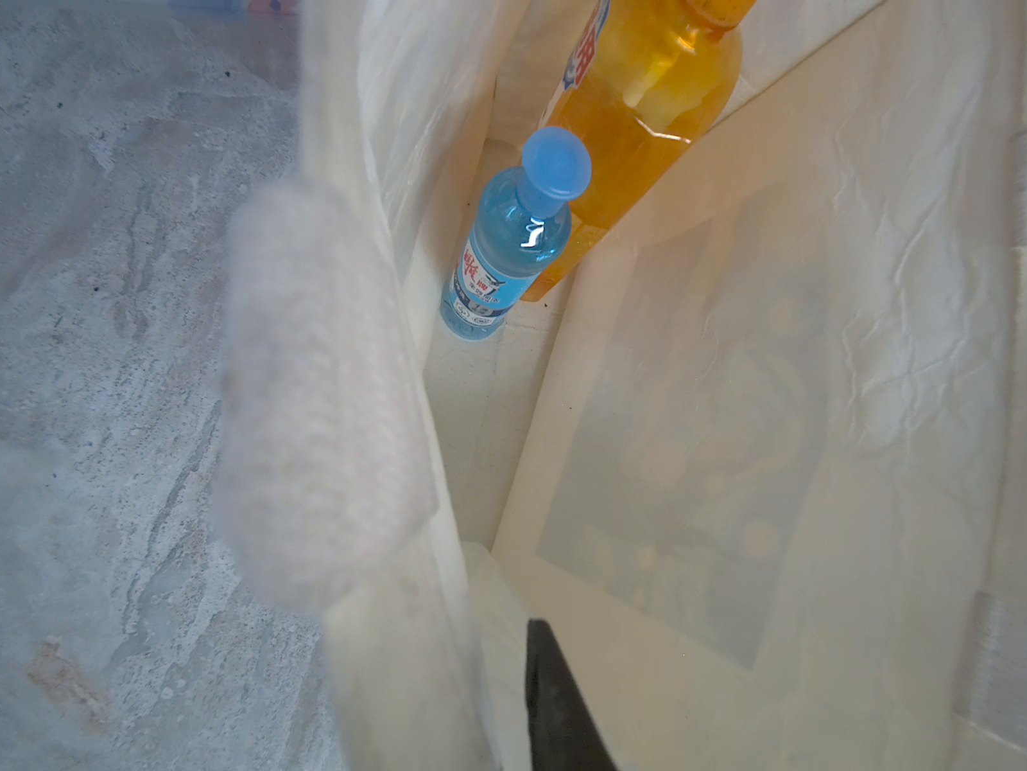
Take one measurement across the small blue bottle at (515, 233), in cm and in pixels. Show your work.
Real size ≈ 4.6 cm
Opposite edges: (476, 218), (561, 252)
Size in pixels = √((561 − 476)² + (252 − 218)²) = 92 px
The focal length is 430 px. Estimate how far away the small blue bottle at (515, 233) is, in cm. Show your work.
Depth = focal length × real size / size in pixels = 430 × 4.6 / 92 = 21.5 cm
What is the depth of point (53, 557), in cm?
24.3
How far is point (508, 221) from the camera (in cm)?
20.9
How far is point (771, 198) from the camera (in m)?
0.23
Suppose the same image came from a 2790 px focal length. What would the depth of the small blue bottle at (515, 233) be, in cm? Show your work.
Depth = focal length × real size / size in pixels = 2790 × 4.6 / 92 = 139.5 cm
